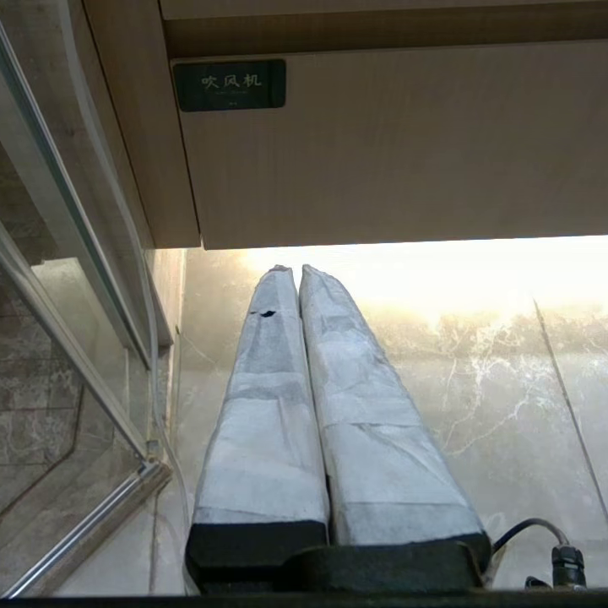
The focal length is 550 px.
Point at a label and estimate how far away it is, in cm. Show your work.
Pixel: (231, 84)
Edges: (174, 87), (285, 83)
Size in the image = sqrt((285 - 174)**2 + (87 - 83)**2) = 111 px
Real size ~ 9.4 cm
Distance = focal length * real size / size in the image = 550 * 9.4 / 111 = 46.6 cm
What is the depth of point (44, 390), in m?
0.713
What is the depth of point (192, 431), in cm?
70.7
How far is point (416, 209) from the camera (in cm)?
59.7
